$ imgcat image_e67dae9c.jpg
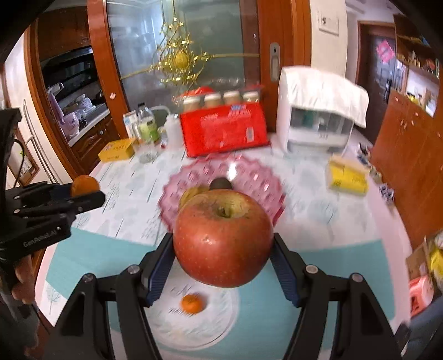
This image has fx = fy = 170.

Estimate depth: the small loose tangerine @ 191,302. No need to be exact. Around 24 cm.
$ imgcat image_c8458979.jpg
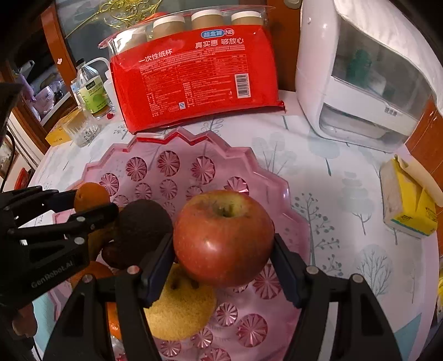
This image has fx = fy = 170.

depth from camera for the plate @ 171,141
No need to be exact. Around 18 cm.
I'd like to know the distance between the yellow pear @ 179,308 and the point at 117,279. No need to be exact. Around 5 cm.
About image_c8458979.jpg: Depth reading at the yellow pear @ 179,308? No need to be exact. Around 9 cm.
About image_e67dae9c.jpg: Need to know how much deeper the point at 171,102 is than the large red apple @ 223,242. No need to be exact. Around 56 cm.
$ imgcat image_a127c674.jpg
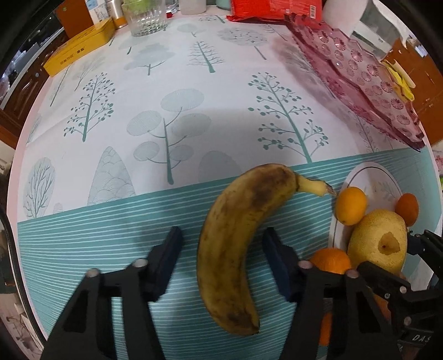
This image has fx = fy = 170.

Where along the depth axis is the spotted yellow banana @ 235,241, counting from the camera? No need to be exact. Around 10 cm.
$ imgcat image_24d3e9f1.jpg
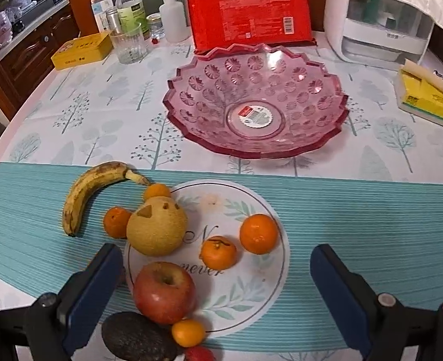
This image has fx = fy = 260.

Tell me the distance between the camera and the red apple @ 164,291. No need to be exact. Around 23 cm.
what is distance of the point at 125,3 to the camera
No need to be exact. Around 53 cm.
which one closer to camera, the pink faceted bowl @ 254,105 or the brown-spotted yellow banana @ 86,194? The brown-spotted yellow banana.
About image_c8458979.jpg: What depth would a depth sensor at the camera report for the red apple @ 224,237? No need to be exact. Around 8 cm.
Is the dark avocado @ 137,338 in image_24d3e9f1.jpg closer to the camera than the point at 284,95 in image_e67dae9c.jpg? Yes.
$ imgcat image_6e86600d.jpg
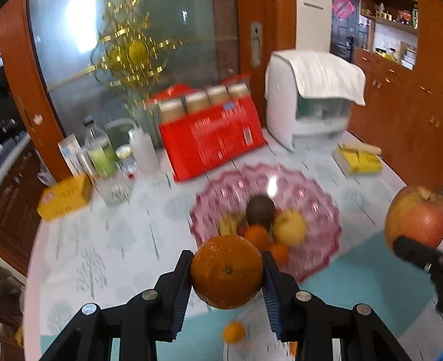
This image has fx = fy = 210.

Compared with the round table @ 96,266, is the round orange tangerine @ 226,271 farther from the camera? No.
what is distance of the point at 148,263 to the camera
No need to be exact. Around 37 cm.
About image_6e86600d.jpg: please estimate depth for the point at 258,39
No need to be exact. Around 53 cm.
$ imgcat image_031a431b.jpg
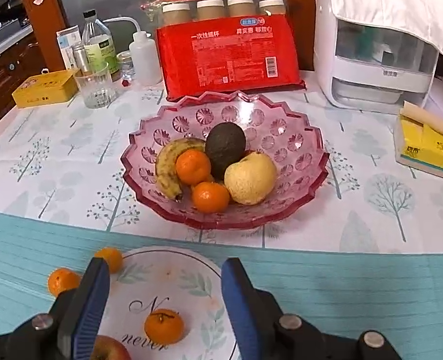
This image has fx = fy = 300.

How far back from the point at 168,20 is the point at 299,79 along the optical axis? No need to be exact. Around 9 cm.
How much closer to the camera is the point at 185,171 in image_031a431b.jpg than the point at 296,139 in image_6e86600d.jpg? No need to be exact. 21 cm.
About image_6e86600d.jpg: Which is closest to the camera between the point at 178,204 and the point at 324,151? The point at 178,204.
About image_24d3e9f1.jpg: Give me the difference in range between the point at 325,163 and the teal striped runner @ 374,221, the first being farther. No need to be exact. Around 6 cm.
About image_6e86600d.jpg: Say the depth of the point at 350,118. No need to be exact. Around 199 cm.
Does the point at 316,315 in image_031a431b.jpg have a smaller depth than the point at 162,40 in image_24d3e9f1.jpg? Yes.
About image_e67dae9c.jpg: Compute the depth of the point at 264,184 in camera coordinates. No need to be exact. Around 40 cm.
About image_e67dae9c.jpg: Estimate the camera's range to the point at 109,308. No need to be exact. Around 24 cm.
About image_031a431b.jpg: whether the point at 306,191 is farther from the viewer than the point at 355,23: No.
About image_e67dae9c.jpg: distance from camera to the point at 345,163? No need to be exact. Around 38 cm.
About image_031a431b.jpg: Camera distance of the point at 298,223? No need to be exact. Around 38 cm.
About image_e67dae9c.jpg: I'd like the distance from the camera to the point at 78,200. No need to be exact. Around 12 cm.
